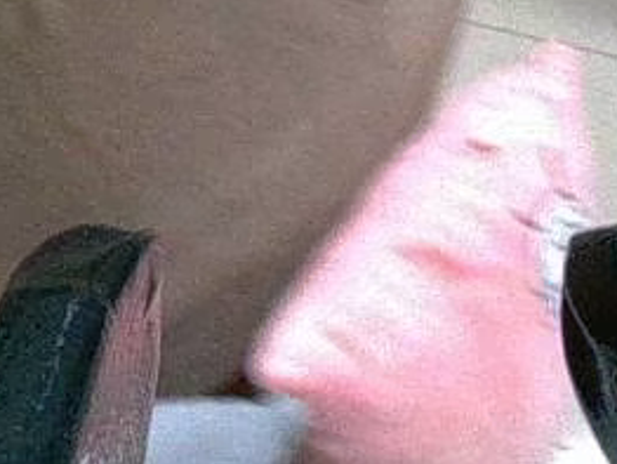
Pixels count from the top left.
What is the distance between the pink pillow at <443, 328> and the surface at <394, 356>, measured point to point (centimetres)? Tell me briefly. Roughly 3.3 cm.
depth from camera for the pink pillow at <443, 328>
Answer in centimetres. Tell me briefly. Estimated at 45.8 cm.
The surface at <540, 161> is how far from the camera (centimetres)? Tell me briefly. 51.0 cm from the camera.
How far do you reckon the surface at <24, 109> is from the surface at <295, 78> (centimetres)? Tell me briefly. It comes to 13.9 cm.
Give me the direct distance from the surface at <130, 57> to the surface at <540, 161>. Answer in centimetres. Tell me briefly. About 22.1 cm.
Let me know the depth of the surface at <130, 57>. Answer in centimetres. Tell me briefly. 45.8 cm, roughly.
